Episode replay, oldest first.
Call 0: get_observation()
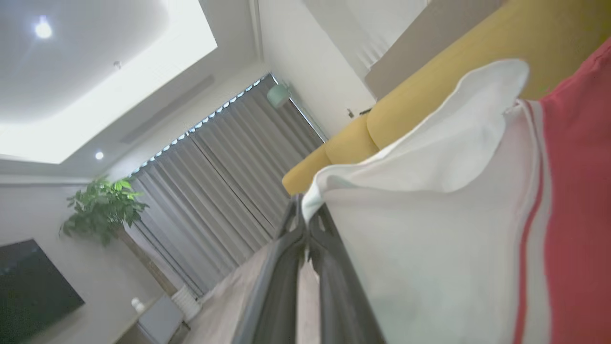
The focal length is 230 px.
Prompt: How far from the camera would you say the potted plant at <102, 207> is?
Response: 242 centimeters

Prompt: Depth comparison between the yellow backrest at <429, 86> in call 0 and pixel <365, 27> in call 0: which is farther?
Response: pixel <365, 27> in call 0

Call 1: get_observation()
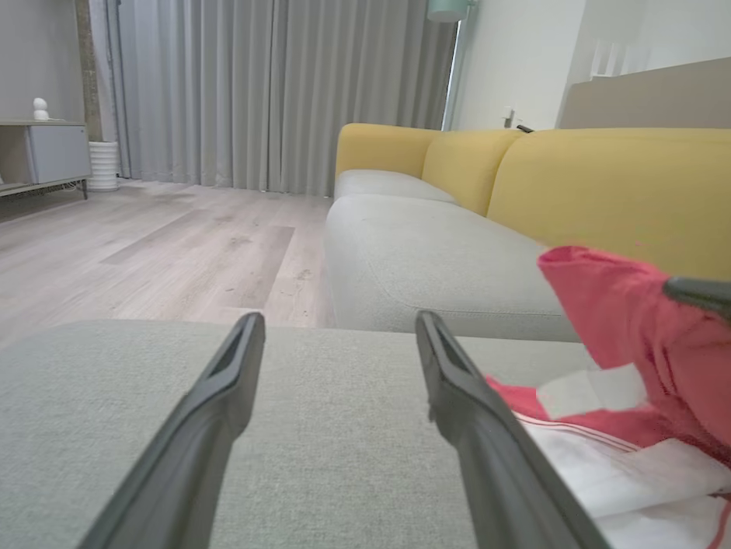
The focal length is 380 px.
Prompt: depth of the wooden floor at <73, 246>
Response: 159 centimeters

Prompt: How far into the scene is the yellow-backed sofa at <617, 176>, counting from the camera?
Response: 95 centimeters

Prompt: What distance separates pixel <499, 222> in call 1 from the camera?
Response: 154 centimeters

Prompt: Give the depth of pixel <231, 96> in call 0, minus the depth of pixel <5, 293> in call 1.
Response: 234 centimeters

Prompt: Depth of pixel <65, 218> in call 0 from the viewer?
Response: 232 centimeters

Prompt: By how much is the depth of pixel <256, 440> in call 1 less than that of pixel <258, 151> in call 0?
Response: 332 centimeters

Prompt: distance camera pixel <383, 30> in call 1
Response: 328 centimeters

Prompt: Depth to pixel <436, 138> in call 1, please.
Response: 264 centimeters

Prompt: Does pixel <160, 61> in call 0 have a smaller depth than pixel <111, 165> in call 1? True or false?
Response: true

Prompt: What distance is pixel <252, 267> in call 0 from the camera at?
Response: 290 centimeters

